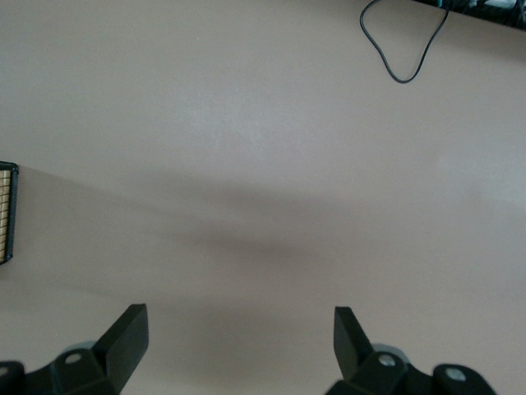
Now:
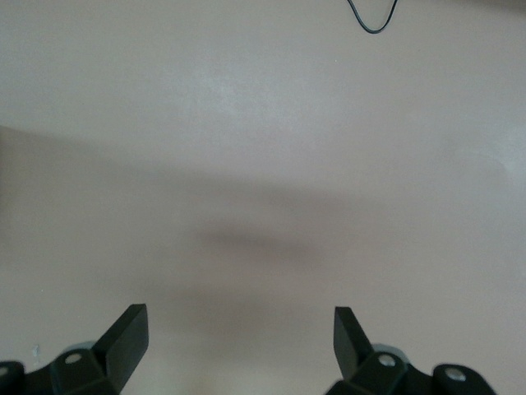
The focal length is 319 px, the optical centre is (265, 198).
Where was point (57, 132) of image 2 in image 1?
[82, 173]
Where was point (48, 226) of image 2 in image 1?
[67, 268]
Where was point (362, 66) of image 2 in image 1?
[390, 114]
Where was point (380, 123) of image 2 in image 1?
[407, 170]
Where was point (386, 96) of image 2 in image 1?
[414, 144]
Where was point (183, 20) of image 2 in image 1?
[215, 66]
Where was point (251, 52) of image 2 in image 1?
[282, 98]
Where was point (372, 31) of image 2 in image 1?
[401, 81]
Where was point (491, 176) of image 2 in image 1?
[515, 223]
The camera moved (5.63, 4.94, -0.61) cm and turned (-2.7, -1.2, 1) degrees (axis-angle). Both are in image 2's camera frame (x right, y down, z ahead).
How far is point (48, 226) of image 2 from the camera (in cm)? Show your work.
In image 1: (67, 268)
Lens distortion: small
Corrected for the turn = (67, 268) rotated by (2.7, 1.2, -1) degrees = (79, 255)
Disparity in x = 79 − 48 = 31 px
Pixels from centre = 79 − 265 = -186 px
Depth = (focal length × move right − pixels from centre × move ahead) / disparity = (319 × 5.63 − (-186) × (-0.61)) / 31 = (1795.97 − 113.46) / 31 = 1682.51 / 31 = 54.3 cm
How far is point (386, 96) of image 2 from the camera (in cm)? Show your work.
In image 1: (414, 144)
Lens distortion: small
Corrected for the turn = (414, 144) rotated by (2.7, 1.2, -1) degrees = (423, 125)
Disparity in x = 423 − 386 = 37 px
Pixels from centre = 423 − 265 = 158 px
Depth = (focal length × move right − pixels from centre × move ahead) / disparity = (319 × 5.63 − 158 × (-0.61)) / 37 = (1795.97 − (-96.38)) / 37 = 1892.35 / 37 = 51.1 cm
